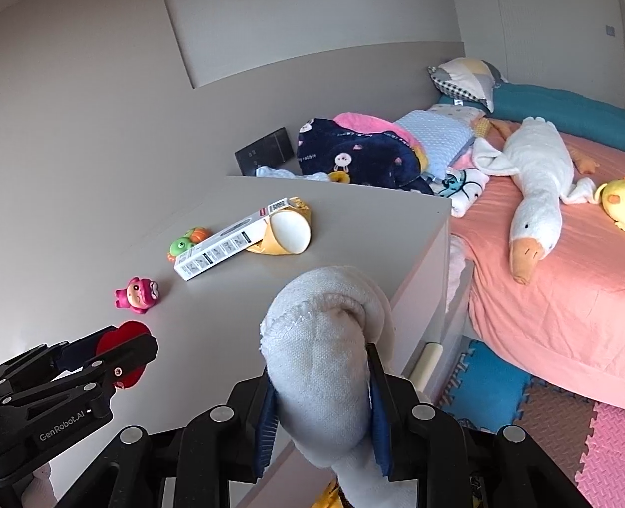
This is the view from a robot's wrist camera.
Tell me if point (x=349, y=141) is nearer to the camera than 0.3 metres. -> No
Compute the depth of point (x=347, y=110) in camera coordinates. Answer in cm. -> Roughly 95.6 centimetres
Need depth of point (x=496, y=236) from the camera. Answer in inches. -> Roughly 26.8 inches
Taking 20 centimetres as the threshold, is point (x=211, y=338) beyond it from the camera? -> Yes
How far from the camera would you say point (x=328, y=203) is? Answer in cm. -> Roughly 43.7 centimetres
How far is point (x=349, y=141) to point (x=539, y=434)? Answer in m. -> Roughly 1.001 metres
